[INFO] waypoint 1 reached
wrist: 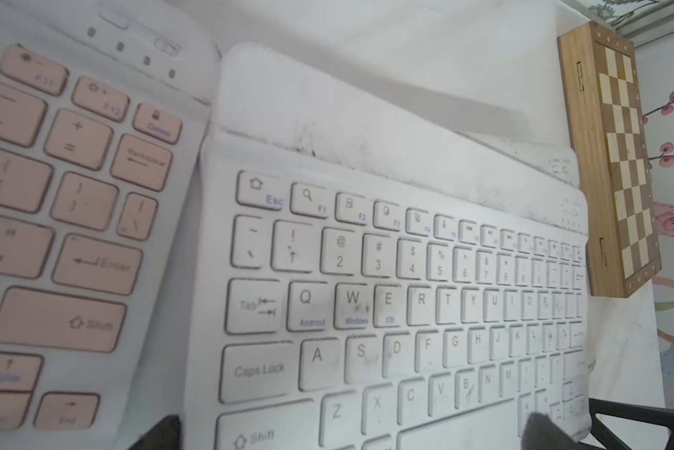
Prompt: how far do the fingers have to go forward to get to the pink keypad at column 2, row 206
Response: 2.8 centimeters

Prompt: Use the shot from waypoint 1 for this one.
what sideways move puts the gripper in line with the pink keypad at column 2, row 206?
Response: 10.0 centimeters left

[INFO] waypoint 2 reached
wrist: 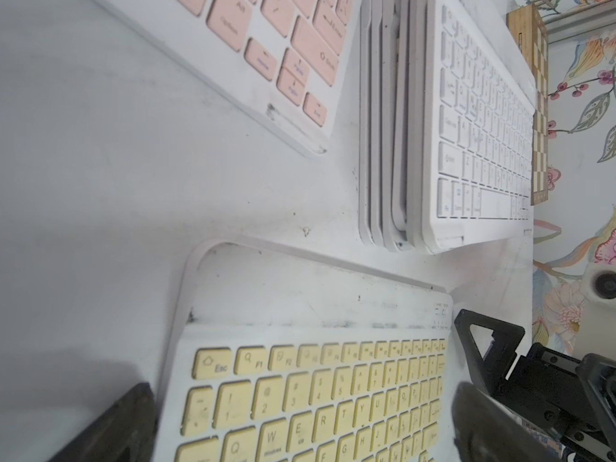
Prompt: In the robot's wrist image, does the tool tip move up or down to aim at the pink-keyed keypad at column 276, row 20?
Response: up

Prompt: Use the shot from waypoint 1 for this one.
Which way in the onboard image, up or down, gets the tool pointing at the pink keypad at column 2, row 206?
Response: up

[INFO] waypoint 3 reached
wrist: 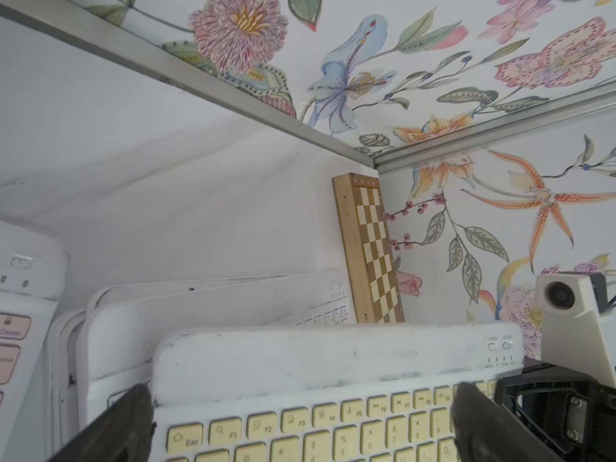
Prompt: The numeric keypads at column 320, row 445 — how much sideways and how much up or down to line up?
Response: 0.7 centimeters right / 6.1 centimeters down

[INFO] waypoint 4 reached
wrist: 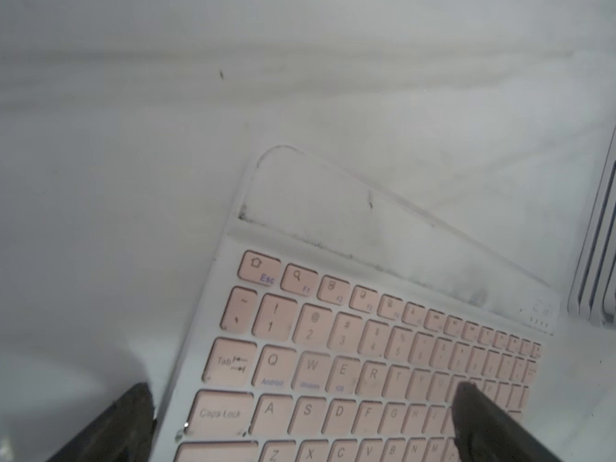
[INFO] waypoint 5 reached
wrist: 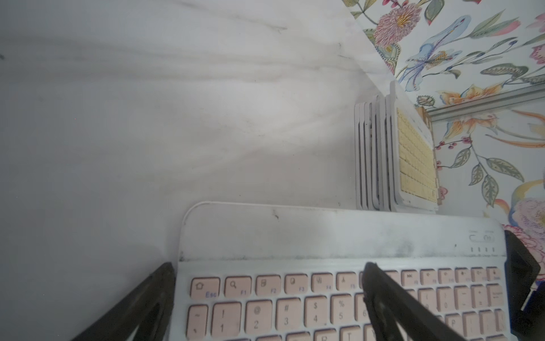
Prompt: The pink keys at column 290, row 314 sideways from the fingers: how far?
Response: 1.2 centimeters right

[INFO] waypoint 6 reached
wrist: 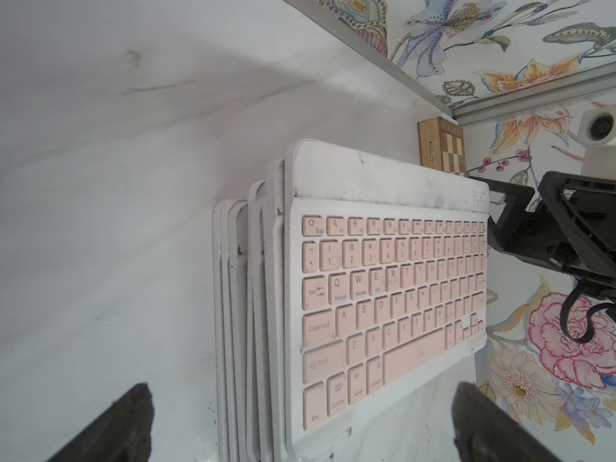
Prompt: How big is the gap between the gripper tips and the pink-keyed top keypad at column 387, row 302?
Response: 10.8 centimeters

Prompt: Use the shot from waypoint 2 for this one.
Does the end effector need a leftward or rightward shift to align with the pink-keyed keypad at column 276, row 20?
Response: left

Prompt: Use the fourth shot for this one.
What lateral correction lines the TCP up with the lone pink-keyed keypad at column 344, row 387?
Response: 1.7 centimeters right

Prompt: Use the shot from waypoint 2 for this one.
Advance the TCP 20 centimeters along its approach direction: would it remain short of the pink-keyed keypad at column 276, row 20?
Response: no

